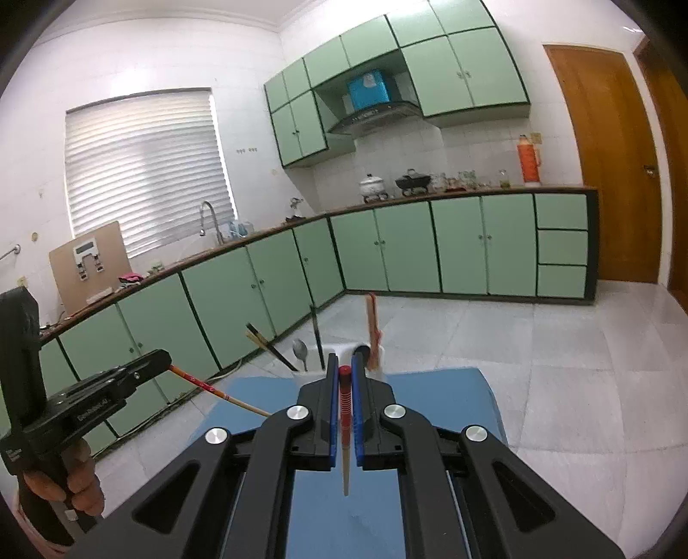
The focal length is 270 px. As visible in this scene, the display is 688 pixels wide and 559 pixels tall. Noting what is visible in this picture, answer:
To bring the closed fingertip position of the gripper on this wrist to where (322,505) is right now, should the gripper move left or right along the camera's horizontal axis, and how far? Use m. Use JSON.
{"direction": "left", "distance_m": 0.031}

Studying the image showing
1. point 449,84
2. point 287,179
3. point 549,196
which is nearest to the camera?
point 549,196

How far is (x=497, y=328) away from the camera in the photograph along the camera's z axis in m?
1.39

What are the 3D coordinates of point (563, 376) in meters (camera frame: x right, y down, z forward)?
(1.012, 0.386, 0.856)

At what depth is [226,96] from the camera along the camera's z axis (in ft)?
6.13

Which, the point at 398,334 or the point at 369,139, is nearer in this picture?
the point at 398,334

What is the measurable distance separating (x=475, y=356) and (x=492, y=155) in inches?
63.27

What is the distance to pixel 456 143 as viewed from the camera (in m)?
1.82

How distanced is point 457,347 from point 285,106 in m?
2.61

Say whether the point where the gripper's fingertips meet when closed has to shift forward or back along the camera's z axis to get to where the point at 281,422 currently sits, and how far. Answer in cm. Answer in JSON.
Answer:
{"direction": "back", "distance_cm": 5.8}

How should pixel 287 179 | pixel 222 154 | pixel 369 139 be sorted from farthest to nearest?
pixel 287 179 > pixel 369 139 > pixel 222 154

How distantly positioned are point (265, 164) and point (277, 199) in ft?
1.32

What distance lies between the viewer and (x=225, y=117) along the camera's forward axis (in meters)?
1.92

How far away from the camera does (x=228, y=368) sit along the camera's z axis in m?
1.60

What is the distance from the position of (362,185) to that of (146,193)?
181.4 cm

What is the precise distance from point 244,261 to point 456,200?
1464 millimetres

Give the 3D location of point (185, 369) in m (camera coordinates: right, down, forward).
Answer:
(-0.966, 0.465, 1.362)

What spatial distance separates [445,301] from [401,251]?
0.51 metres

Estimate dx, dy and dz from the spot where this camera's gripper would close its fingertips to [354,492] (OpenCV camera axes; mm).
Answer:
(14, 241, 162)

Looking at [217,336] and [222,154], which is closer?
[217,336]

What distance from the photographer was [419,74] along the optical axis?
52.95 inches

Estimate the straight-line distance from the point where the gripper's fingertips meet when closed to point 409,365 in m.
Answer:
1.28

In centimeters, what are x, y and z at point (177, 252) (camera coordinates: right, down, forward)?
(-130.0, -32.0, 175.3)

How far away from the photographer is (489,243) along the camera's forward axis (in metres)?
1.55

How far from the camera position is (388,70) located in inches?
66.28

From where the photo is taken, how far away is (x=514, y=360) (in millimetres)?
1091
